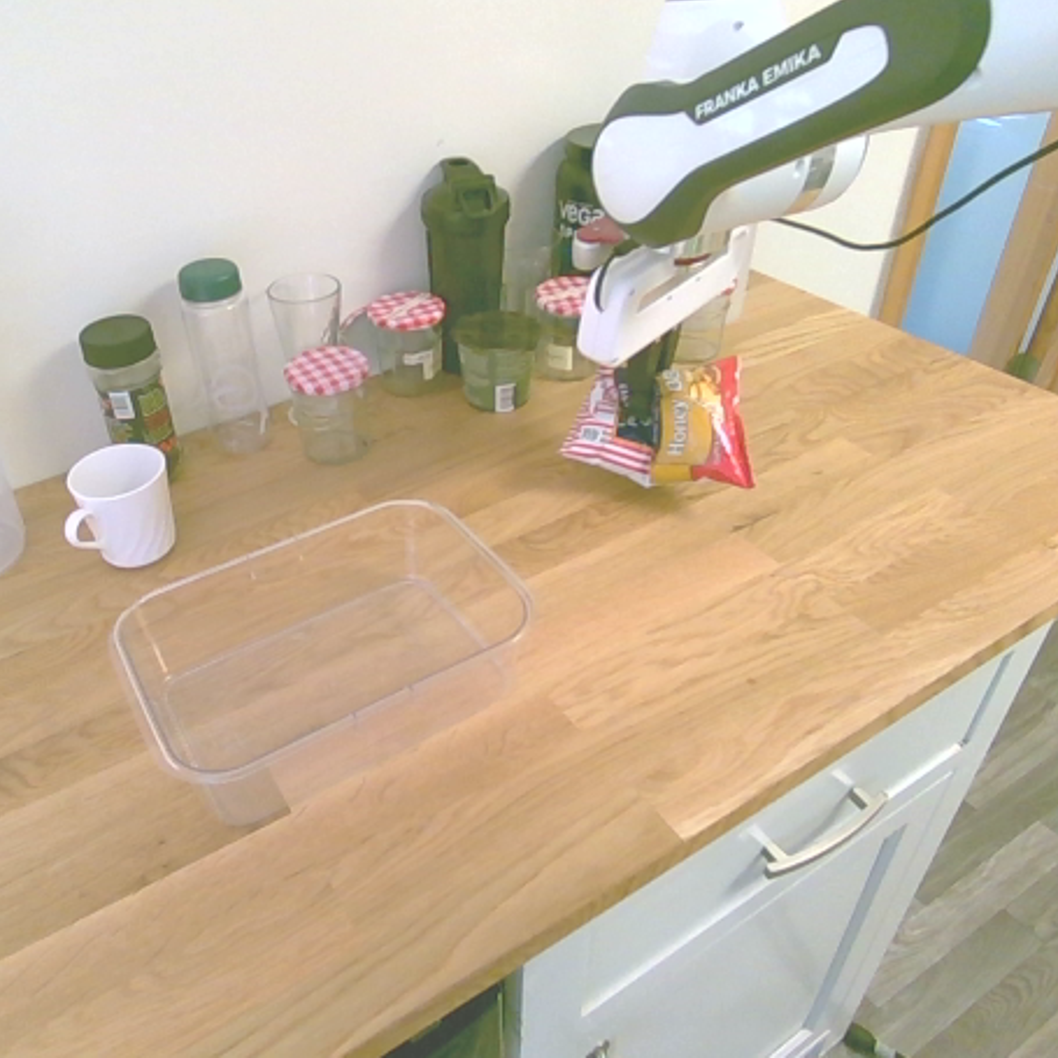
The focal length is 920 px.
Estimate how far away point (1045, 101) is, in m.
0.41
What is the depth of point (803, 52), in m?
0.45
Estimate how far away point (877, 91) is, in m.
0.42
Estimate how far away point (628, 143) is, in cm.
54.9
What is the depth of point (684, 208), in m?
0.54
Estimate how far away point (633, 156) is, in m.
0.55
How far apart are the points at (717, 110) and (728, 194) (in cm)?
5.4
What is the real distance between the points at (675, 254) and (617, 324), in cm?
7.0
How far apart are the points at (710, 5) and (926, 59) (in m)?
0.23
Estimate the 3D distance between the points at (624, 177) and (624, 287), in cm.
12.9
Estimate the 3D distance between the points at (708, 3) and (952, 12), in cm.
23.7
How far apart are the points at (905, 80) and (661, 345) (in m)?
0.37
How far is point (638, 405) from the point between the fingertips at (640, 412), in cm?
1.8
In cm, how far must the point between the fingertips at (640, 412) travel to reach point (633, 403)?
1.9
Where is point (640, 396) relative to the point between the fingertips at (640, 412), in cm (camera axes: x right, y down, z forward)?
-0.7, -1.2, -2.6
